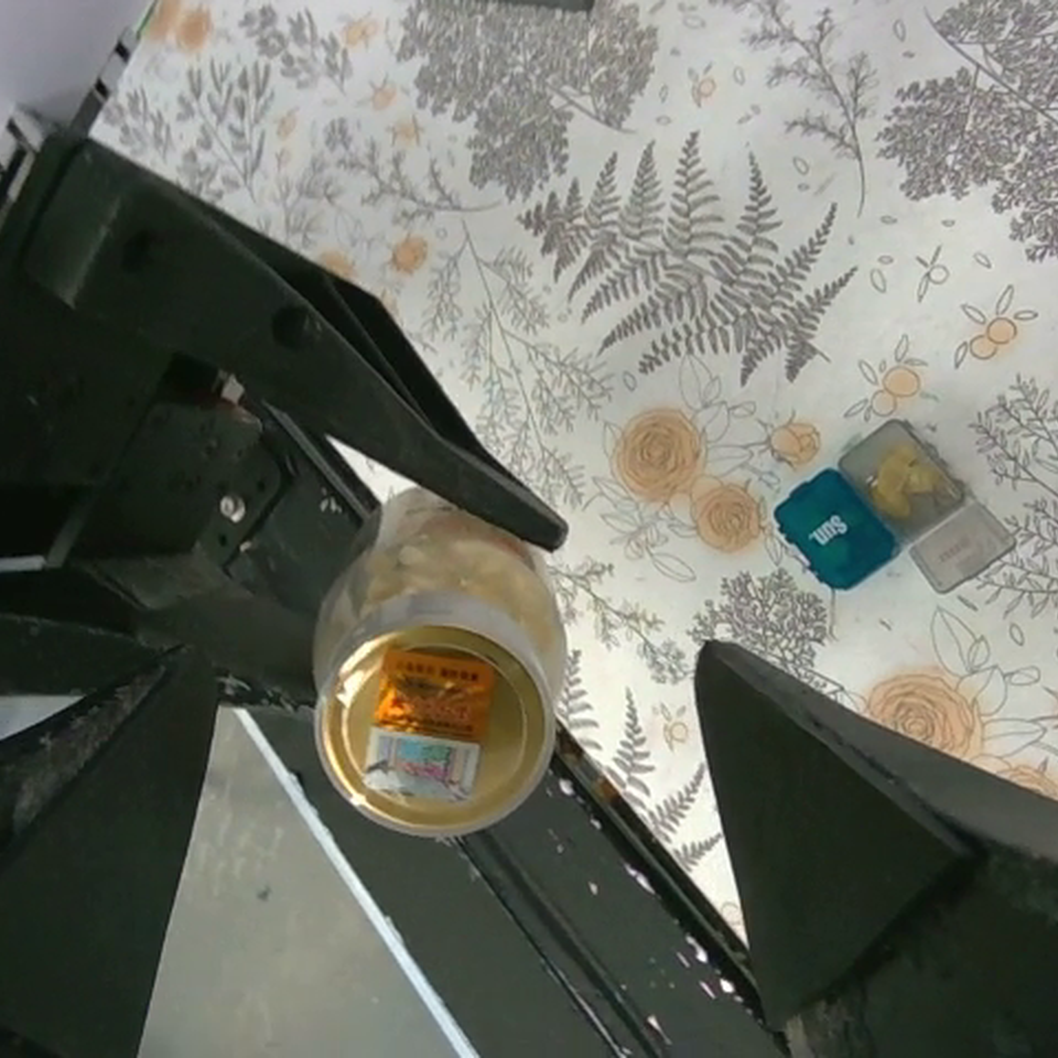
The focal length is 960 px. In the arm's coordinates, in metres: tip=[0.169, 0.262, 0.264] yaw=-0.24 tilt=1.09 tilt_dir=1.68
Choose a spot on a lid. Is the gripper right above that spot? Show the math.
Lid: at (433, 717)
Going straight down, the gripper lands at: (469, 656)
Gap right in the image ≈ -0.007 m
Gap up in the image ≈ -0.010 m
Image right, in the arm's axes = (cos(yaw), sin(yaw)) = (cos(-0.24), sin(-0.24)) = (0.971, -0.238)
Image up, in the arm's axes = (-sin(yaw), cos(yaw)) = (0.238, 0.971)
Move = gap right × image right + gap up × image up = -0.007 × (0.971, -0.238) + (-0.010) × (0.238, 0.971) = (-0.009, -0.008) m
Goal = tip + move = (0.169, 0.262) + (-0.009, -0.008) = (0.160, 0.254) m
Distance to move = √((-0.009)² + (-0.008)²) = 0.012 m
Lined up (within 0.02 m)? 0.012 < 0.02, so yes
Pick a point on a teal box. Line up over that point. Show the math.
Teal box: at (829, 523)
Going straight down, the gripper lands at: (469, 656)
Gap right in the image ≈ 0.008 m
Gap up in the image ≈ 0.044 m
Image right, in the arm's axes = (cos(yaw), sin(yaw)) = (cos(-0.24), sin(-0.24)) = (0.971, -0.238)
Image up, in the arm's axes = (-sin(yaw), cos(yaw)) = (0.238, 0.971)
Move = gap right × image right + gap up × image up = 0.008 × (0.971, -0.238) + 0.044 × (0.238, 0.971) = (0.018, 0.041) m
Goal = tip + move = (0.169, 0.262) + (0.018, 0.041) = (0.187, 0.303) m
Distance to move = √(0.018² + 0.041²) = 0.045 m
Lined up before moving (within 0.02 m)? 0.045 ≥ 0.02, so no
